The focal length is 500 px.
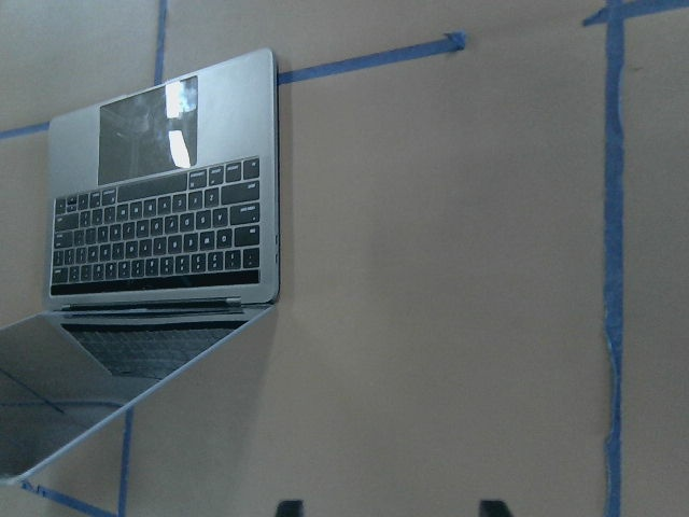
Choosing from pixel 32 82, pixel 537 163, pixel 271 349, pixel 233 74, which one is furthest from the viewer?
pixel 32 82

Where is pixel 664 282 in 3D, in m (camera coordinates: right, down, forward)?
(0.176, 0.014, 0.273)

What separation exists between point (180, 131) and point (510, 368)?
0.34 metres

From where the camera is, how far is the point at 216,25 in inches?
18.01

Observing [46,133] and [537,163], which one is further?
[46,133]

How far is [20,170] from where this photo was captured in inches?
23.17

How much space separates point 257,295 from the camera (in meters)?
0.39

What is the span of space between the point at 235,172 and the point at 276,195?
1.87 inches

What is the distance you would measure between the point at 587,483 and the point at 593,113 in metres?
0.21

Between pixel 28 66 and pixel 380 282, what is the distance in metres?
0.54

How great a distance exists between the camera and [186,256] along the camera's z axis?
0.43 m

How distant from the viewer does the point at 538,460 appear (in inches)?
11.58

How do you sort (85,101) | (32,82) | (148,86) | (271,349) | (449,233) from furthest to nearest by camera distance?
1. (32,82)
2. (85,101)
3. (148,86)
4. (271,349)
5. (449,233)

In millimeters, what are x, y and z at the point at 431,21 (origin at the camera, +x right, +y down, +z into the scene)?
(61, -169, 356)

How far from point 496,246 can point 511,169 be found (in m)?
0.05

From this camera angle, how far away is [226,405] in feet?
1.34

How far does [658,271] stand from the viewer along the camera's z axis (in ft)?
0.90

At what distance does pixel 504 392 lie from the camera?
12.09 inches

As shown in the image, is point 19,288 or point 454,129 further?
point 19,288

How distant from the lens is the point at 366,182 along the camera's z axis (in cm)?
36.7

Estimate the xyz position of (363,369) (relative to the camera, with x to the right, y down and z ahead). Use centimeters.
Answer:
(1.2, 8.0, 35.3)

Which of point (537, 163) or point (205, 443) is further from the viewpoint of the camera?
point (205, 443)
